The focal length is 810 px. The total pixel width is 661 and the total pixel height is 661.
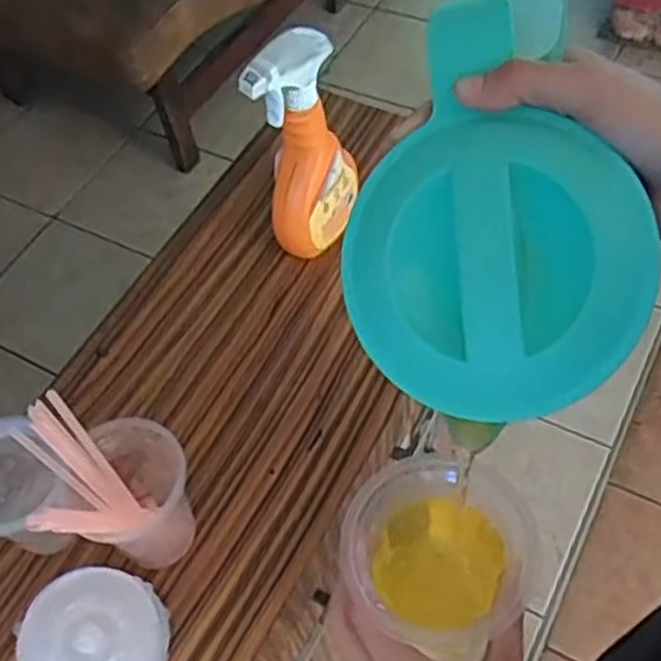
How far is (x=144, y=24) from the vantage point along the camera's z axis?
4.686 feet

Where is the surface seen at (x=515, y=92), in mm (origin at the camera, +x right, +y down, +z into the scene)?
(68, -88, 298)

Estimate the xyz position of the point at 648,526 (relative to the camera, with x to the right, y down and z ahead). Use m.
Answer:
(0.515, 0.318, 1.315)

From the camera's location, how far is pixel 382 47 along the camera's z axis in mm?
1858

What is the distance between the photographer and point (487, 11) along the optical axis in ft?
1.05

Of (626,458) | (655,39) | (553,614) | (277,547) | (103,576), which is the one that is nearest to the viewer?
(103,576)

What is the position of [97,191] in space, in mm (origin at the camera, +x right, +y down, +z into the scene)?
(-476, -286, 1664)

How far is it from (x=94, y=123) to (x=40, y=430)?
4.703ft

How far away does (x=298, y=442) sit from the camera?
2.292ft

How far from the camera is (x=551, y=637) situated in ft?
4.05

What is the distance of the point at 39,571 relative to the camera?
663 millimetres

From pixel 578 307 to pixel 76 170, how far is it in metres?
1.62

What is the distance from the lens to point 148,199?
162.6cm

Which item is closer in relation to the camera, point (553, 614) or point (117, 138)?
point (553, 614)

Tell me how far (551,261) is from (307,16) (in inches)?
64.01

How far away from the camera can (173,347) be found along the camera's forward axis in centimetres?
76.7

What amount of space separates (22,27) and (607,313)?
1424 mm

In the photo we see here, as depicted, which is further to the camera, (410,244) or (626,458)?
(626,458)

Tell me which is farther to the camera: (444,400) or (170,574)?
(170,574)

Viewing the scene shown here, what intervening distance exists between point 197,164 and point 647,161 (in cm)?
146.6

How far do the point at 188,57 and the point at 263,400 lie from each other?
98.8cm

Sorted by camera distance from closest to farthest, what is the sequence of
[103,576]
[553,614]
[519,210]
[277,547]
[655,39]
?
[519,210] < [103,576] < [277,547] < [553,614] < [655,39]

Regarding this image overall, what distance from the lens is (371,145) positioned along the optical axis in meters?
0.90
